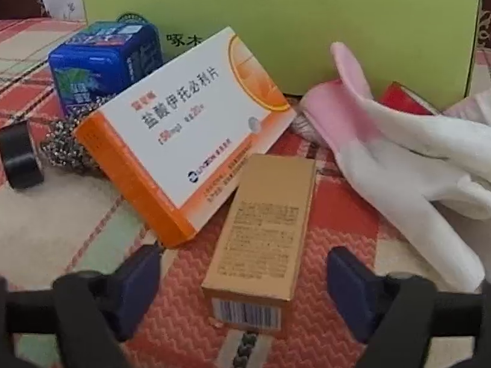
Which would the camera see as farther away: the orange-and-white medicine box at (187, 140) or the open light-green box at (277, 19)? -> The open light-green box is more distant.
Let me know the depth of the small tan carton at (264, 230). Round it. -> Approximately 17 cm.
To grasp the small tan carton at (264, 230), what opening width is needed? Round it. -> It's about 3 cm across.
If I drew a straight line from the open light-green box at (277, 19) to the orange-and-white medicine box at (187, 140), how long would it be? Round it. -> I get 11 cm.
